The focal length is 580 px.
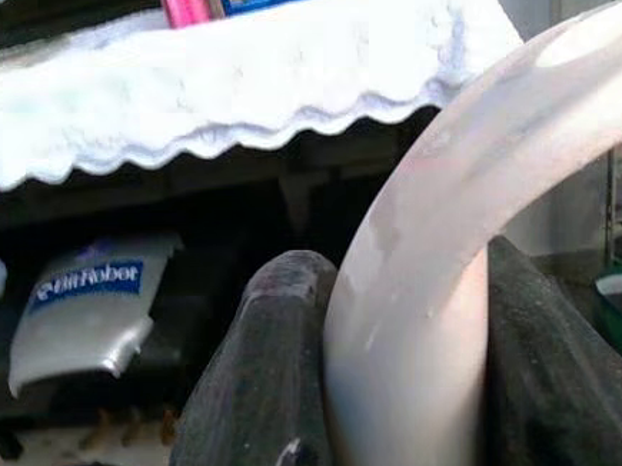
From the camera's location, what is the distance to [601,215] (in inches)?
40.12

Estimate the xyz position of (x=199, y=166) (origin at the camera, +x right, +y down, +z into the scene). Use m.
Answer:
(-0.117, -0.069, 0.608)

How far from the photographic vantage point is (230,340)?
0.224 feet

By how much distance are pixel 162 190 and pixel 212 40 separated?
6.65 inches

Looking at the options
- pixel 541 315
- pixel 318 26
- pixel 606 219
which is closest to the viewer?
pixel 541 315

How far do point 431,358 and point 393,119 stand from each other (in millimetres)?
510

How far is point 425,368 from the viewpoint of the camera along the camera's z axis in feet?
0.195

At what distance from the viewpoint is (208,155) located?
1.941 ft

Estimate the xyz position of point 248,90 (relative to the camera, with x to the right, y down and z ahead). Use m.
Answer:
(-0.061, -0.137, 0.565)

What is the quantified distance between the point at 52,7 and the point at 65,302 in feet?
1.466

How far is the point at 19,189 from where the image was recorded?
0.654m

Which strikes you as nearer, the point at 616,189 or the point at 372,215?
the point at 372,215

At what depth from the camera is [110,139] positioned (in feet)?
1.982

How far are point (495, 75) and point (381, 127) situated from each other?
1.666 feet

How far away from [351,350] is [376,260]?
0.41 inches

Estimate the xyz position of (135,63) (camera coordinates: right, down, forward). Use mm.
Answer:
(-174, -167, 579)

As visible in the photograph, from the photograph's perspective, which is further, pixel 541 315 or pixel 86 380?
pixel 86 380

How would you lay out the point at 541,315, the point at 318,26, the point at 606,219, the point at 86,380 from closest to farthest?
1. the point at 541,315
2. the point at 318,26
3. the point at 86,380
4. the point at 606,219

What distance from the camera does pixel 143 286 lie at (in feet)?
2.428

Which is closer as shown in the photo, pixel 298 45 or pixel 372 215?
pixel 372 215

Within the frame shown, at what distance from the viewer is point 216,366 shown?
0.214 feet

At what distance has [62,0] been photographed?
0.858 meters

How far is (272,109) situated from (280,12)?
0.323 feet
